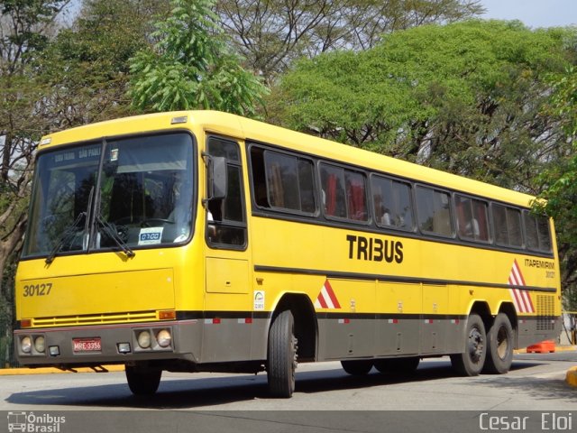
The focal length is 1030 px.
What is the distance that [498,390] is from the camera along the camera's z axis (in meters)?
14.1

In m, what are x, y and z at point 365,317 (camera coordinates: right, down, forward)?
(1.07, 1.41, 14.36)

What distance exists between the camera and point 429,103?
123ft

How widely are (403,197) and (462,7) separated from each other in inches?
1279

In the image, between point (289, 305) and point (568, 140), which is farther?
point (568, 140)

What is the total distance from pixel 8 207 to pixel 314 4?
18.7m

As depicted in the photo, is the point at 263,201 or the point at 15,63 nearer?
the point at 263,201

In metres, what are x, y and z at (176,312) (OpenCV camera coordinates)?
(-1.19, 1.02, 10.92)

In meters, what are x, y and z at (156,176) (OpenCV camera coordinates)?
(-1.47, -0.45, 11.51)

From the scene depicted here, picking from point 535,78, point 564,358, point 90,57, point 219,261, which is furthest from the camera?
point 535,78

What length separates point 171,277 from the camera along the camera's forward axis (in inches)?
432

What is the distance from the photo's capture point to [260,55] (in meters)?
43.2

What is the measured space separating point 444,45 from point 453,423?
30.7 m

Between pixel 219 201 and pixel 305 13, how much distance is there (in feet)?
112

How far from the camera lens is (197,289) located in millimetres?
11078

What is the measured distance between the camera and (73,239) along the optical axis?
1173 cm

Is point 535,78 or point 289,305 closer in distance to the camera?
point 289,305

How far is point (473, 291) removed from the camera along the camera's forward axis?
1784cm

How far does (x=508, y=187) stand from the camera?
36719 millimetres

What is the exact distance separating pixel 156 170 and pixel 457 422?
426 centimetres

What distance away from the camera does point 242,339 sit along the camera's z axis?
38.6 feet

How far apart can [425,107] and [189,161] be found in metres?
26.8

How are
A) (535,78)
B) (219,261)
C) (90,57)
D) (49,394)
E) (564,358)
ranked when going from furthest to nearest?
(535,78) > (90,57) > (564,358) > (49,394) > (219,261)
